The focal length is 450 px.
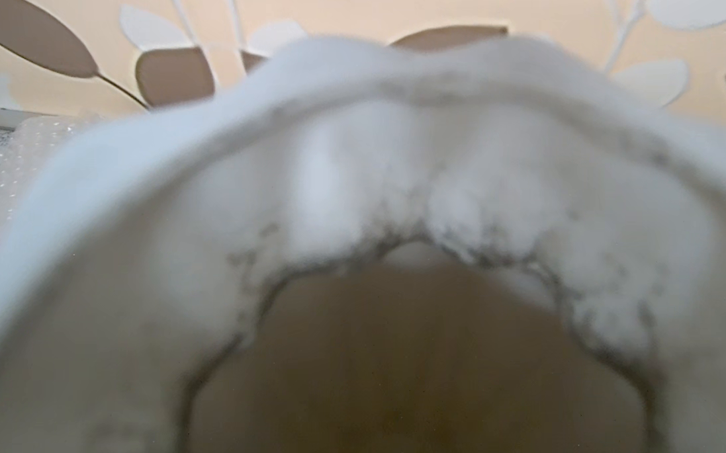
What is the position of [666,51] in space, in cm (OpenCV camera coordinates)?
(19.6, -10.5, 25.9)

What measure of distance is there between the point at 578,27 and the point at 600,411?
244 millimetres

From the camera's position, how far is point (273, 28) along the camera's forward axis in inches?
12.11

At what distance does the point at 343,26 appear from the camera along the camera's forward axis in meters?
0.295

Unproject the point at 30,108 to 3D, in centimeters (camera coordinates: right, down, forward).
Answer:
(-31.4, -10.7, 44.0)

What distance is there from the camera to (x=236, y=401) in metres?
0.100

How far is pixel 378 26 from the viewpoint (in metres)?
0.290

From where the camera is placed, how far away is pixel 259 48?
32.6 cm

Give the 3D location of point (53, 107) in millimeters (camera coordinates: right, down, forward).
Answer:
(-289, -108, 434)

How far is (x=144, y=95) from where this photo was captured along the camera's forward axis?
39.5 centimetres

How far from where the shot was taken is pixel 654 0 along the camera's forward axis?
0.235 m

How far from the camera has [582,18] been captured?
254mm

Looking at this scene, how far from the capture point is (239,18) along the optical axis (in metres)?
0.308
